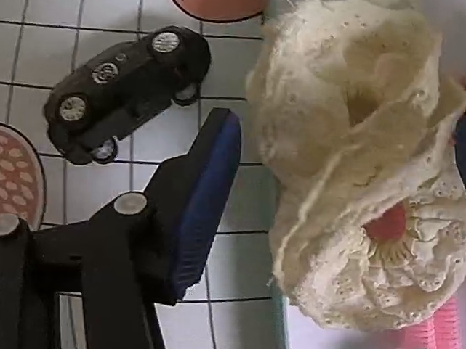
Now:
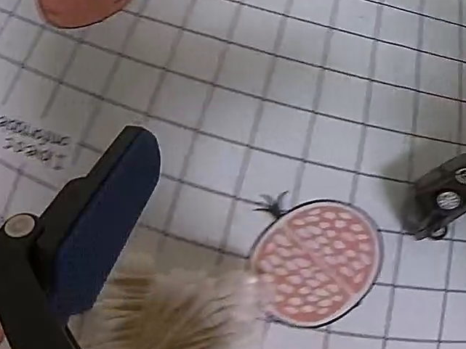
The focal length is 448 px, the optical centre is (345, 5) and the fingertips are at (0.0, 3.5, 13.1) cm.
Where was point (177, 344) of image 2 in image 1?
out of view
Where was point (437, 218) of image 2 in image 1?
[74, 132]
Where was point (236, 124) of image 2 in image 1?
out of view
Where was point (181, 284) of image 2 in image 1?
out of view
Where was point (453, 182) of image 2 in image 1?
[85, 83]
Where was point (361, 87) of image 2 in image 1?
out of view
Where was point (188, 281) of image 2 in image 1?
out of view
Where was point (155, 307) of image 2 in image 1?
out of view
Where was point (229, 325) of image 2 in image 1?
out of view
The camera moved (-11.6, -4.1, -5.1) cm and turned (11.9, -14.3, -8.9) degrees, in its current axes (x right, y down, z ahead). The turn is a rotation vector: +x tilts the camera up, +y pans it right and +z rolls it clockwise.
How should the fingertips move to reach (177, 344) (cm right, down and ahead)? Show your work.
Same point in image 1: out of view, so can't triangulate
Estimated depth ≈ 13.4 cm
Right of the camera ≈ -6.9 cm
Down from the camera ≈ 13.9 cm
From the fingertips = (right, down, depth) - fingertips = (-6.9, 13.9, 13.4) - (0.0, 3.5, 13.1) = (-6.9, 10.4, 0.3) cm
Is that point where the fingertips would close? no
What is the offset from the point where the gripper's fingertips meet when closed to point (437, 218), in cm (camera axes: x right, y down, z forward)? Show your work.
Same point in image 1: (74, 132)
Lens distortion: too large to triangulate
Estimated depth ≈ 19.3 cm
Right of the camera ≈ 4.4 cm
Down from the camera ≈ 10.2 cm
From the fingertips = (right, down, depth) - fingertips = (4.4, 10.2, 19.3) - (0.0, 3.5, 13.1) = (4.4, 6.7, 6.2) cm
Is that point where the fingertips would close? no
